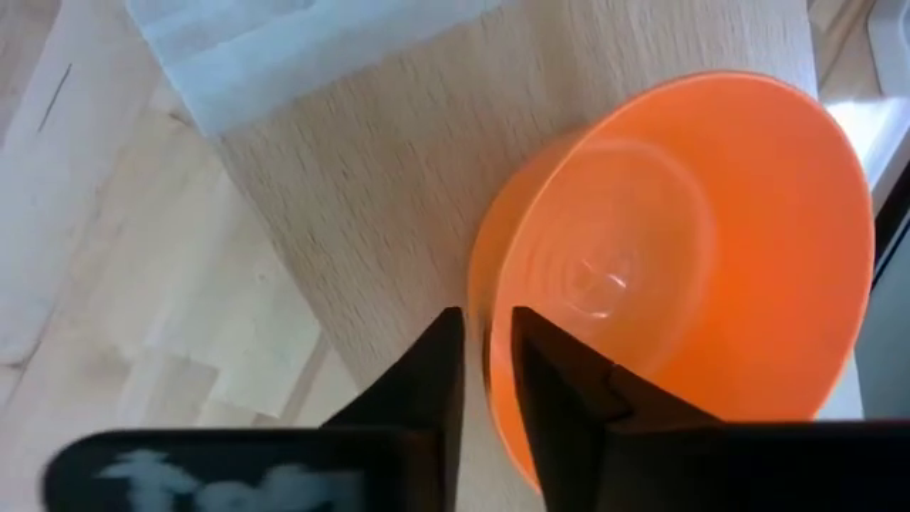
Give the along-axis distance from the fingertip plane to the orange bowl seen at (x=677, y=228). 5.0 cm forward.
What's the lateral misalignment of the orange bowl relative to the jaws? Estimate: 6.3 cm right.
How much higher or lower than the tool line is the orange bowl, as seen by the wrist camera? About 1.1 cm up.
